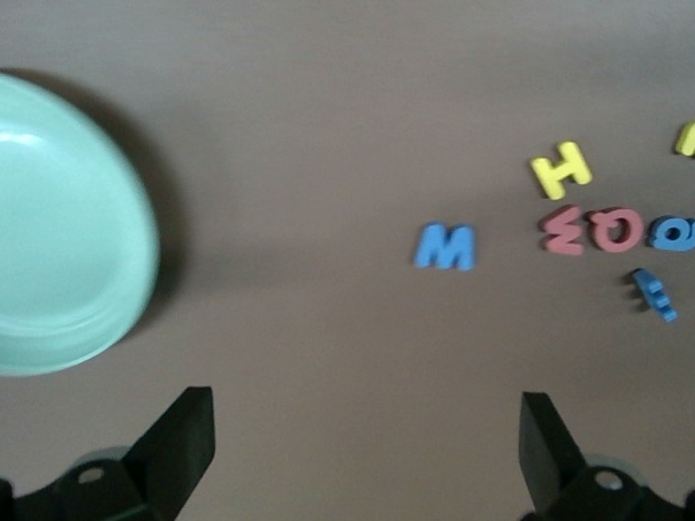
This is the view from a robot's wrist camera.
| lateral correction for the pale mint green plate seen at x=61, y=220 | left |
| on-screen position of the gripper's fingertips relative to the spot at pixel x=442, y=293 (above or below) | below |
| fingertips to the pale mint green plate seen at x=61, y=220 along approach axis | 7 inches |
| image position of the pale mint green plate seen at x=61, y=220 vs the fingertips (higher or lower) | higher |
